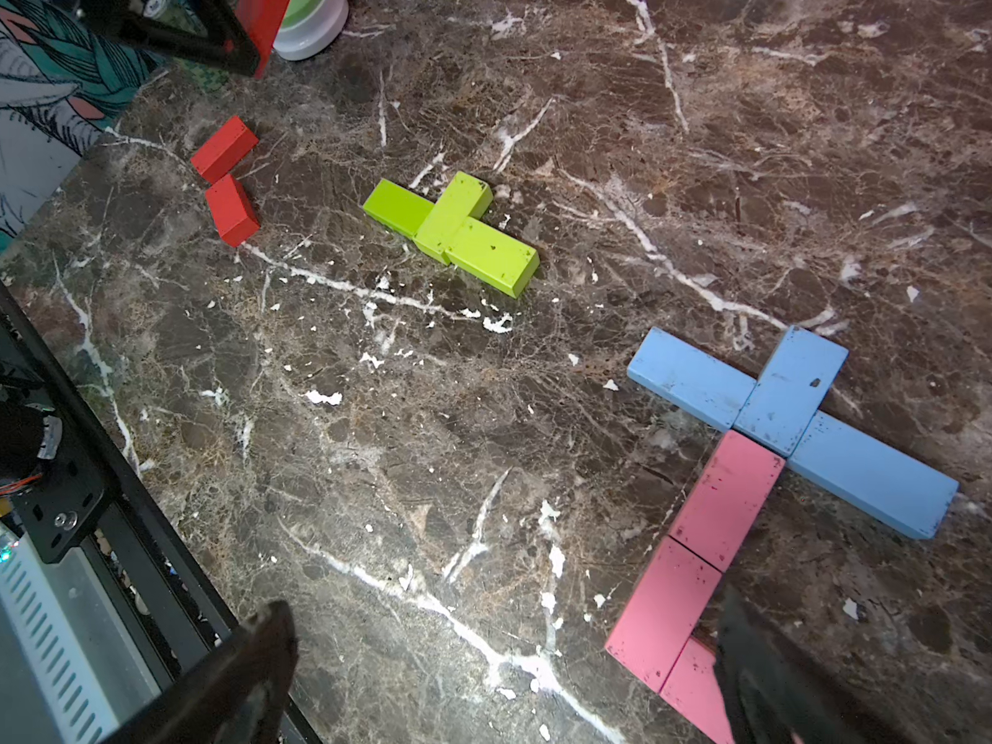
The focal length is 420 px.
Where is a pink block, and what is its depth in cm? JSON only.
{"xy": [675, 587], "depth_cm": 20.3}
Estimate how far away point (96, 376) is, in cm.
37.5
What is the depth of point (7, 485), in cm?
33.1
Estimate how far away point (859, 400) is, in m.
0.218
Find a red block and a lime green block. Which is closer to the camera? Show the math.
Red block: at (232, 141), depth ≈ 39.2 cm
Lime green block: at (485, 252), depth ≈ 28.5 cm
Depths: 28.5 < 39.2
Closer: lime green block
